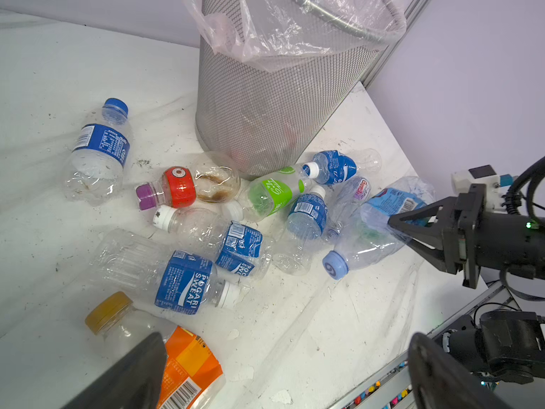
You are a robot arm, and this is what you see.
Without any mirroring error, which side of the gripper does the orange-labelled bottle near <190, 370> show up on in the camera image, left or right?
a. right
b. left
b.
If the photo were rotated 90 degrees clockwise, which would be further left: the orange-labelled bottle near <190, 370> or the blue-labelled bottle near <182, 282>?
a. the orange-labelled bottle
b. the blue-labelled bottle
a.
